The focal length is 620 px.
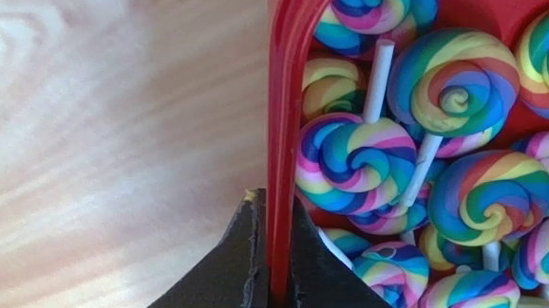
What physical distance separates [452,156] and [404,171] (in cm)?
1.3

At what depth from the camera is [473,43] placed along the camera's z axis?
0.127 metres

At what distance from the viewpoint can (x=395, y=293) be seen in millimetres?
155

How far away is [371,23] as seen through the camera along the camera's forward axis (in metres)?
0.127

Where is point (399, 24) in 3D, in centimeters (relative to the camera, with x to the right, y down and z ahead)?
(2.6, -2.7, 12.9)

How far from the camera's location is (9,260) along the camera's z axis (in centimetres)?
19.4

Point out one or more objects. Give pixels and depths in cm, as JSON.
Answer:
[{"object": "swirl lollipops", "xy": [491, 196], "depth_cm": 14.4}]

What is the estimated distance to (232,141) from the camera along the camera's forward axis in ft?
0.600

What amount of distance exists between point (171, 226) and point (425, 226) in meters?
0.080

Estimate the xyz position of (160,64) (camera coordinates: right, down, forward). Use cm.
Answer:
(-3.2, -2.5, 17.2)

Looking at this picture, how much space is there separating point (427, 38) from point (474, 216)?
0.045 m

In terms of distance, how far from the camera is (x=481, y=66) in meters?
0.129

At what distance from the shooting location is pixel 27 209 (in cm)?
18.7

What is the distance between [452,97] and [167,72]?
0.081m

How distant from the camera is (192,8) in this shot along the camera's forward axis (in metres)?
0.165

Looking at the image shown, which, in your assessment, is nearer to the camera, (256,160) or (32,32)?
(32,32)

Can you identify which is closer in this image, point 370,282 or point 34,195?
point 370,282

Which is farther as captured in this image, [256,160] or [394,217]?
[256,160]
